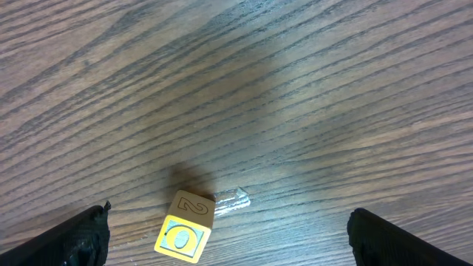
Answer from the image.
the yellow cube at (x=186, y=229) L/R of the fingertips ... left
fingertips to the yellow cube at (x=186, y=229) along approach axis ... 4 centimetres
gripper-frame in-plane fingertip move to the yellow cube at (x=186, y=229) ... left: 3 centimetres / down: 5 centimetres
